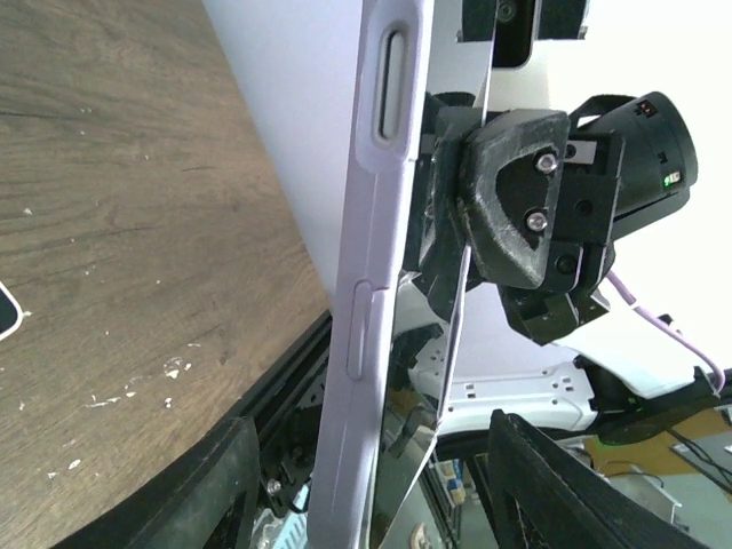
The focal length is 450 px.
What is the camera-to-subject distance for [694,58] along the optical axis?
1.952 feet

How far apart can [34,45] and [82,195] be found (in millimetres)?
135

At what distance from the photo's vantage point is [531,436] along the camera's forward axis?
0.076m

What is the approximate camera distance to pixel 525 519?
0.064m

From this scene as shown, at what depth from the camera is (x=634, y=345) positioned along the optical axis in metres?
0.376

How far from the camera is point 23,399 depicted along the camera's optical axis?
278 mm

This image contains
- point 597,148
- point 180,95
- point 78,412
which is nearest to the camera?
point 597,148

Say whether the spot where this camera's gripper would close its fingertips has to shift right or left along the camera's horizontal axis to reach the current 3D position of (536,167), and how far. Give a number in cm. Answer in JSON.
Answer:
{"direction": "right", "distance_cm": 5.9}

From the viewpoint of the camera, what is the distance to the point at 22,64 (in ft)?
1.166

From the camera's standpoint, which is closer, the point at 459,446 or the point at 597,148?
the point at 597,148

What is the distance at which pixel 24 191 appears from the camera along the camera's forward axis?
0.323 metres

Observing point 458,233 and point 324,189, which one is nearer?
point 458,233

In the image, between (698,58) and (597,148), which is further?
(698,58)

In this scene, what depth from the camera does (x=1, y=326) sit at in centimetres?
26.7

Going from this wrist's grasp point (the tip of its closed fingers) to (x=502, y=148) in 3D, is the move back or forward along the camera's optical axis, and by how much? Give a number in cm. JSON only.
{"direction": "forward", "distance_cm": 3.0}

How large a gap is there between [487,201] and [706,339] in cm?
76.9

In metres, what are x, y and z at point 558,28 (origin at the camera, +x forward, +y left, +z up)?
(0.174, -0.074, 0.098)

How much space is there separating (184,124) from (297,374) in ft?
1.127

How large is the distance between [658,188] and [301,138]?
61.5 cm

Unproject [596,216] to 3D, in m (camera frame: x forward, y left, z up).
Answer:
(0.174, -0.088, 0.024)

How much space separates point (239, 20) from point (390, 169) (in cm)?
80.5

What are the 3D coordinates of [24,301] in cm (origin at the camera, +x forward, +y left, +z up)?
(29.8, 23.3, -1.5)

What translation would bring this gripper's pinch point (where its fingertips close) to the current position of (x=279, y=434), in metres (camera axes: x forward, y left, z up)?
(0.399, 0.101, -0.137)

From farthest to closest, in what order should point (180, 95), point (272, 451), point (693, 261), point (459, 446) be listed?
point (459, 446) > point (693, 261) > point (180, 95) > point (272, 451)

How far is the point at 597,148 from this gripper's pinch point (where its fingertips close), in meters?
0.152

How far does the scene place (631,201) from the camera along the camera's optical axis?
0.818ft

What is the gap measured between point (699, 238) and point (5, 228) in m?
0.819
